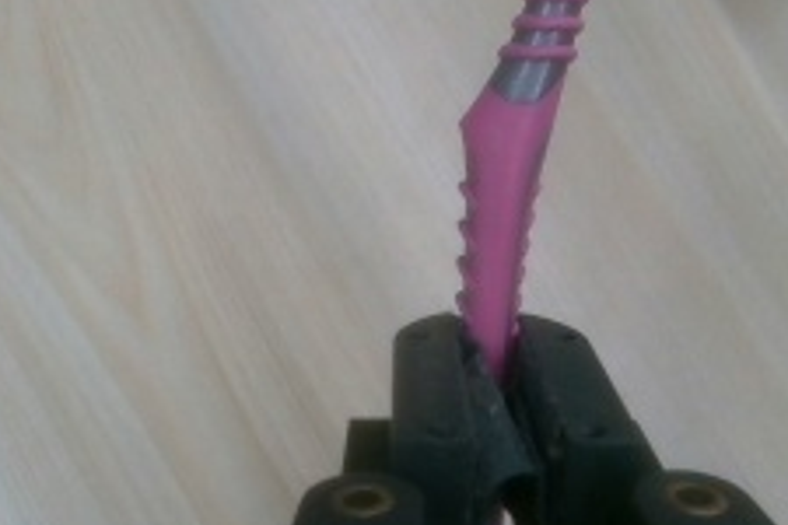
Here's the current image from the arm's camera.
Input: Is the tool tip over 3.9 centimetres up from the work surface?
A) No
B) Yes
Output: B)
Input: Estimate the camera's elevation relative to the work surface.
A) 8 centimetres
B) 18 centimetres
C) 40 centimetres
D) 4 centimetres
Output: B)
